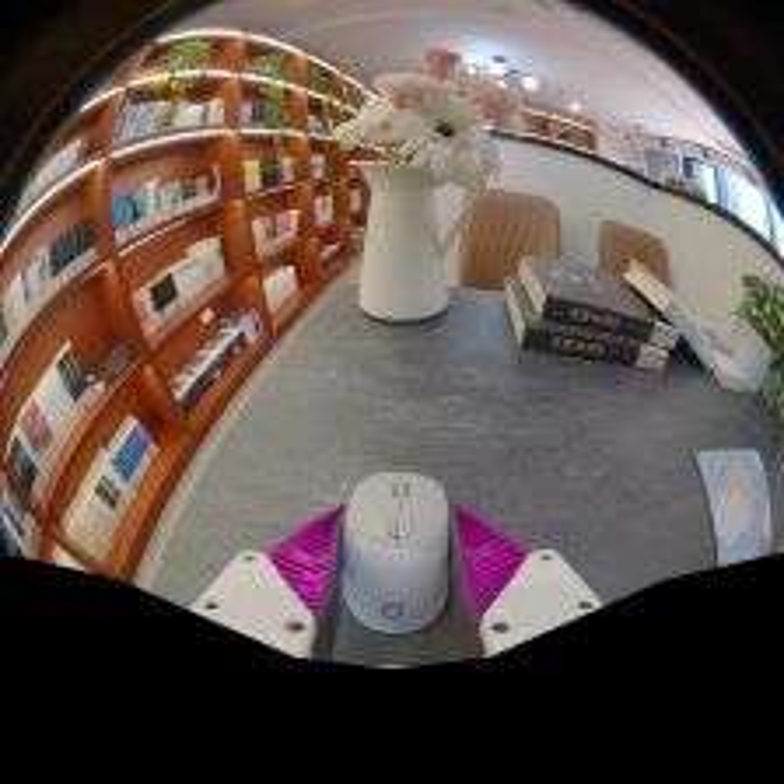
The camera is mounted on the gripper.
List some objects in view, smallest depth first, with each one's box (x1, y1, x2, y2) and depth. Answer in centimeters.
- black hardcover book: [518, 256, 679, 350]; 32.1 cm
- black hardcover book: [504, 276, 668, 371]; 32.2 cm
- white pitcher vase: [354, 161, 483, 322]; 34.1 cm
- black hardcover book: [150, 273, 178, 312]; 98.9 cm
- wooden chair: [458, 189, 560, 290]; 102.3 cm
- black hardcover book: [259, 158, 280, 189]; 144.8 cm

